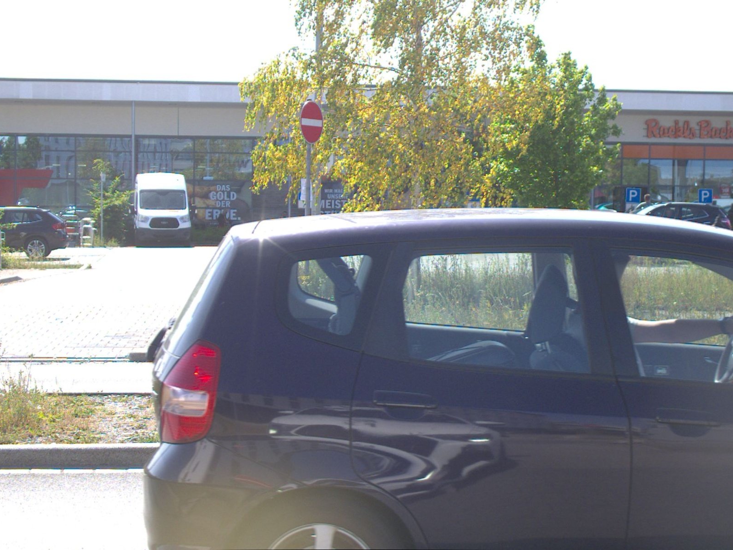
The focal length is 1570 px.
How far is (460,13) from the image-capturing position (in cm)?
2301

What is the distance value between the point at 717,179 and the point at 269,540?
68.0 m

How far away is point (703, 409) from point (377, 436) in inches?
42.3

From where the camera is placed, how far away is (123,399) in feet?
16.8

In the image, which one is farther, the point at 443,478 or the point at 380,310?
the point at 380,310

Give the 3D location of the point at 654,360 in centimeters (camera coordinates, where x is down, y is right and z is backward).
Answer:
(35, 119, -647)

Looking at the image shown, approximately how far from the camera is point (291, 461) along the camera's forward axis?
16.6 feet

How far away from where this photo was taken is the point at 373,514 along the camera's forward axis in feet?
16.6

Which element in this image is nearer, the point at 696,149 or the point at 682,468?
the point at 682,468

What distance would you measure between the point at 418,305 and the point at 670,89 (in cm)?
6187

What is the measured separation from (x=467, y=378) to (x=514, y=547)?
1.83 ft

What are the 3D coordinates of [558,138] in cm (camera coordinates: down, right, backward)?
(-243, 342, -2810)

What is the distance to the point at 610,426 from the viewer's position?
16.7ft

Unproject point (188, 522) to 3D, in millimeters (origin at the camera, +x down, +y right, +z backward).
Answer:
(803, -584, -5130)

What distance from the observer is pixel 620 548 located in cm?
513

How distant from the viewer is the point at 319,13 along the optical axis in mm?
23703

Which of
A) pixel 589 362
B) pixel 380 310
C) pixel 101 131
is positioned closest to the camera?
pixel 380 310

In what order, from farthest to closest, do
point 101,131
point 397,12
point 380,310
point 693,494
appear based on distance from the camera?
point 101,131, point 397,12, point 380,310, point 693,494

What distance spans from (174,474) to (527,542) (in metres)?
1.16

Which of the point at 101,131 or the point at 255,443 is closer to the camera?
the point at 255,443

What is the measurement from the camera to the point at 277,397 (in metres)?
5.17

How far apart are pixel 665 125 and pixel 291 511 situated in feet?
221

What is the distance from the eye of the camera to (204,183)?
2691 inches
